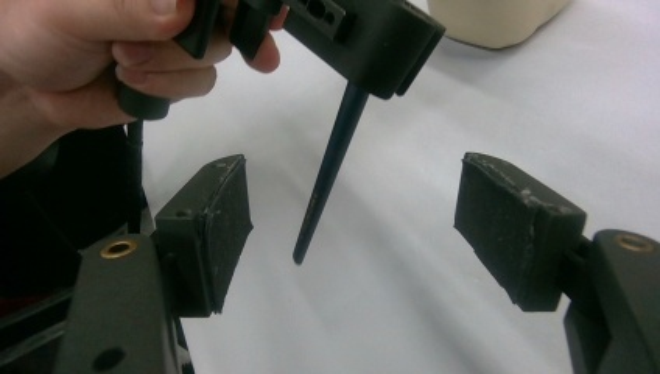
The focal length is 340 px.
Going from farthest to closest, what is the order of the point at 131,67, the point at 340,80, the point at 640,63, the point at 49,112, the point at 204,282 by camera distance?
the point at 340,80
the point at 640,63
the point at 49,112
the point at 131,67
the point at 204,282

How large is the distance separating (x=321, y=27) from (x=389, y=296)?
133 millimetres

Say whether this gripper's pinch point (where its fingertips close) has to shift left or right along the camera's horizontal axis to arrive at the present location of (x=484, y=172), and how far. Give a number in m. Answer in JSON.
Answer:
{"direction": "right", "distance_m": 0.032}

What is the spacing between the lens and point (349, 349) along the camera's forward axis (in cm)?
16.7

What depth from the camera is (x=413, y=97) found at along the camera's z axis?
249mm

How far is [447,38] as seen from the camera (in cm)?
27.0

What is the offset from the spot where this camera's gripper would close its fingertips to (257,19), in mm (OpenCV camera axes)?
(-37, -72, 20)

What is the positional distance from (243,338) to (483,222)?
159mm

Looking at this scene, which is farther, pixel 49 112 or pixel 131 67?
pixel 49 112

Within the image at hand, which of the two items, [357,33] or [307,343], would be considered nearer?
[357,33]

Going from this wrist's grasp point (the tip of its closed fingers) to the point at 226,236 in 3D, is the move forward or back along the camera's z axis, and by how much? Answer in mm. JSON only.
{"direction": "back", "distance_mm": 28}

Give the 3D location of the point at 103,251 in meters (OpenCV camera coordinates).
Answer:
(-0.047, 0.013, 0.069)

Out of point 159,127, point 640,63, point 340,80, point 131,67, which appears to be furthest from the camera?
point 159,127

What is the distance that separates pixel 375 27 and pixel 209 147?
0.886 feet

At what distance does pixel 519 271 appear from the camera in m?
0.076

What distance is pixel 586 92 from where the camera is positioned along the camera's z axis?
194 millimetres

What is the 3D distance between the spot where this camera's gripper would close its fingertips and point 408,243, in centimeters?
8.5

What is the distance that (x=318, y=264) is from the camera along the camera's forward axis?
0.663ft

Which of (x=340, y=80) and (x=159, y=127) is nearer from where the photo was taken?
(x=340, y=80)

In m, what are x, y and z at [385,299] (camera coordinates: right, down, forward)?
(0.029, 0.058, 0.174)

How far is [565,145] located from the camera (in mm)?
181

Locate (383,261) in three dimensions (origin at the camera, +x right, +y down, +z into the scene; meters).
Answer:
(0.030, 0.041, 0.186)

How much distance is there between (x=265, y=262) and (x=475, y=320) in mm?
127

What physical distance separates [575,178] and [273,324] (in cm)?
17.8

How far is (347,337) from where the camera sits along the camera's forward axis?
6.72 inches

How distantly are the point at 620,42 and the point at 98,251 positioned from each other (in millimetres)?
280

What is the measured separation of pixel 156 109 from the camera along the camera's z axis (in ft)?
0.539
